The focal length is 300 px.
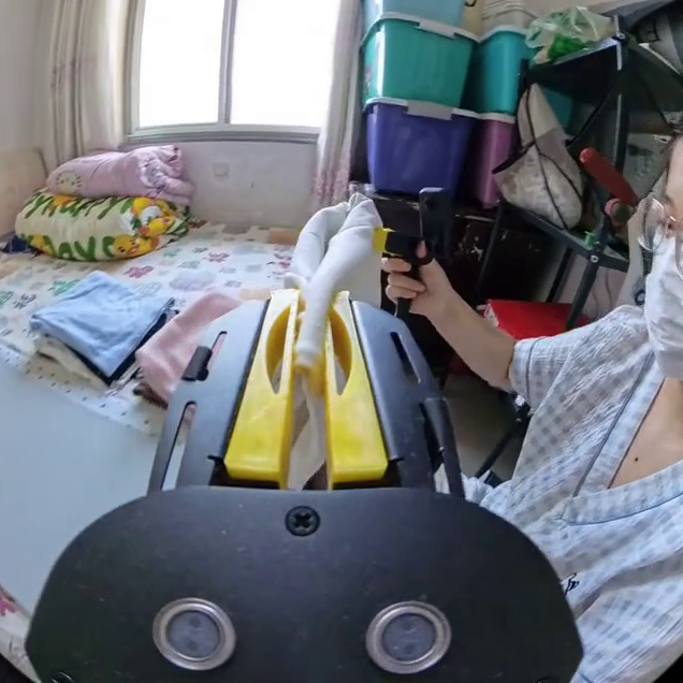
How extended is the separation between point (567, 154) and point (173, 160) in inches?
73.43

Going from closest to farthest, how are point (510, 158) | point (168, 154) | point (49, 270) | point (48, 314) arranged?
point (48, 314) → point (510, 158) → point (49, 270) → point (168, 154)

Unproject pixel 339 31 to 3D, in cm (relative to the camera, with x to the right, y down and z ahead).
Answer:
(3.5, -145.1, 93.0)

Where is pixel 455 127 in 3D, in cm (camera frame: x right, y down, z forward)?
(45.0, -76.6, 88.7)

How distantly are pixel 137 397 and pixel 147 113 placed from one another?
2.123 m

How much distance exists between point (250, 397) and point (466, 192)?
1321mm

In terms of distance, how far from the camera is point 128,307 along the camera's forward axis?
0.758 m

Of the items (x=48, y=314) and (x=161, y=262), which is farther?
(x=161, y=262)

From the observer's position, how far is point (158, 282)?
1.069 meters

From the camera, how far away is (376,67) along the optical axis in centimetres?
85.4

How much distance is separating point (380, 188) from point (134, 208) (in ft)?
3.860

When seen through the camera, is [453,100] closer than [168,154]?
Yes

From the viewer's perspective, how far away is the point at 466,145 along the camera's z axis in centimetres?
93.3

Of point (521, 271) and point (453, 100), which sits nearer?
point (453, 100)

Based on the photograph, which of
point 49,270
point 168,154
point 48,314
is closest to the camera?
point 48,314

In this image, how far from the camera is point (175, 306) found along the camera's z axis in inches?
37.26

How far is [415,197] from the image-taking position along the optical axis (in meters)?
1.050

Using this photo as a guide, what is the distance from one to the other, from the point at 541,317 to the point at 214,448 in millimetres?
1110

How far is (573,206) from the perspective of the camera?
2.243 ft

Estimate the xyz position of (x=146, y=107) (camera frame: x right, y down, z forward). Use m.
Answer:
(-1.389, -1.620, 1.410)

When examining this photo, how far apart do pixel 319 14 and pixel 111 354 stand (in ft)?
6.795

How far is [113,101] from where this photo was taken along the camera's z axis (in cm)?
116.0

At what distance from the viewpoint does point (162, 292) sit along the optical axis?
3.359 ft
